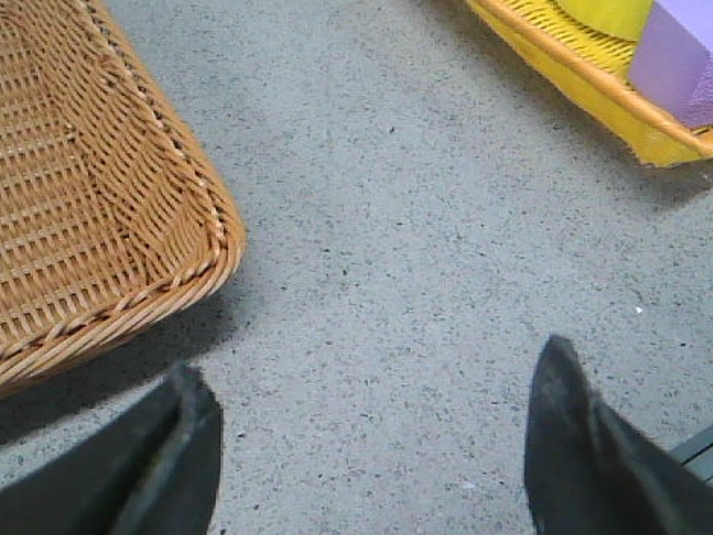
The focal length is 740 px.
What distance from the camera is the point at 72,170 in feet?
1.34

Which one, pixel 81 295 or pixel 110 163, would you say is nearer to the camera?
pixel 81 295

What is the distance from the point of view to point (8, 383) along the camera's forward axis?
0.28m

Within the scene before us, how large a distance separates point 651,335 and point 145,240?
0.26m

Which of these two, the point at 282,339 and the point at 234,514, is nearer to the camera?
the point at 234,514

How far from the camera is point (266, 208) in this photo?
0.42m

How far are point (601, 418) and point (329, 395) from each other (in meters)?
0.26

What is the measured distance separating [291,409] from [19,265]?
0.15 m

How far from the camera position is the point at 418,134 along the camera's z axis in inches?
18.20

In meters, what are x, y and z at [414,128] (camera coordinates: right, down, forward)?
(0.036, -0.087, 0.466)

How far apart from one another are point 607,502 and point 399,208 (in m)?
0.34

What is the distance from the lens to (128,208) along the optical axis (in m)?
0.38

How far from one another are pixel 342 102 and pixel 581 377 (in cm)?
39.6

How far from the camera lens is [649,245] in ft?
1.36

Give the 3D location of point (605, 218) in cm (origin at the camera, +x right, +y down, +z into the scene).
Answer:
(14.4, -2.9, 42.5)

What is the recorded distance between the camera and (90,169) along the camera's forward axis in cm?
40.7

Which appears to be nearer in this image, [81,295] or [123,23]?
[81,295]

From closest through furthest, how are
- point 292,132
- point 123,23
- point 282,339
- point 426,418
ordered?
point 426,418, point 282,339, point 292,132, point 123,23

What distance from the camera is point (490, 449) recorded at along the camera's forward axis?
1.097ft

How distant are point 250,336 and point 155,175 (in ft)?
0.30

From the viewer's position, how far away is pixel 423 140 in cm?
46.0

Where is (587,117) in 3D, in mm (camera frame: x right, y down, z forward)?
(150, -97, 479)

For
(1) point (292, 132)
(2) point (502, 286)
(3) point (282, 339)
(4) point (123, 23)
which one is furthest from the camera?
(4) point (123, 23)
